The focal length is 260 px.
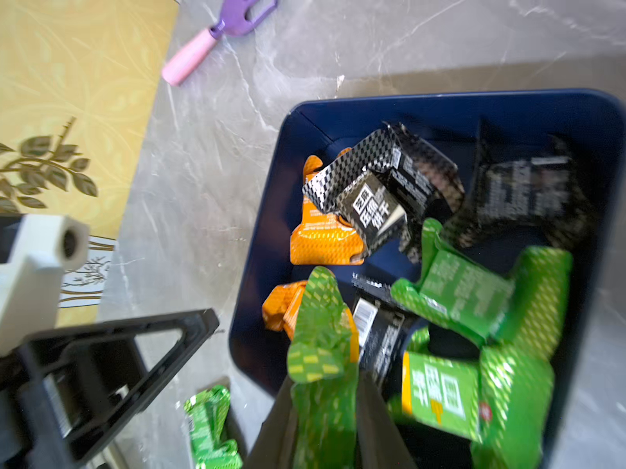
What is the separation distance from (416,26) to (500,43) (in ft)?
0.220

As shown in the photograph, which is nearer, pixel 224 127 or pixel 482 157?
pixel 482 157

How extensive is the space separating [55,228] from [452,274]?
255mm

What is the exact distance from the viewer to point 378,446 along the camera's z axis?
62mm

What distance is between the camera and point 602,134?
10.9cm

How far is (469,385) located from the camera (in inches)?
5.26

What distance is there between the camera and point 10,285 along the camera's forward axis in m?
0.158

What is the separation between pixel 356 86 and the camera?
0.776 ft

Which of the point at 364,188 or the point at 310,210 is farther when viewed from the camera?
the point at 310,210

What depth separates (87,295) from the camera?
50.6cm

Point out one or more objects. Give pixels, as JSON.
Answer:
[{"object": "green cookie packet", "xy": [323, 344]}]

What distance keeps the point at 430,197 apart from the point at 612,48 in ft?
0.418

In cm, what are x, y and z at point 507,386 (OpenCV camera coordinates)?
(9.4, 6.8, 12.2)

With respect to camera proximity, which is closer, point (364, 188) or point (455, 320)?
point (455, 320)

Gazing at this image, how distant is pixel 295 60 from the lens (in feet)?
0.932

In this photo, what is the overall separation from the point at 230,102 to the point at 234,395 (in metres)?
0.313

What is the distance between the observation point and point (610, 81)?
0.466 ft

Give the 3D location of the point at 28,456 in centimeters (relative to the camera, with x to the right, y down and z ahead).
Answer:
(-13.4, 9.7, 12.9)
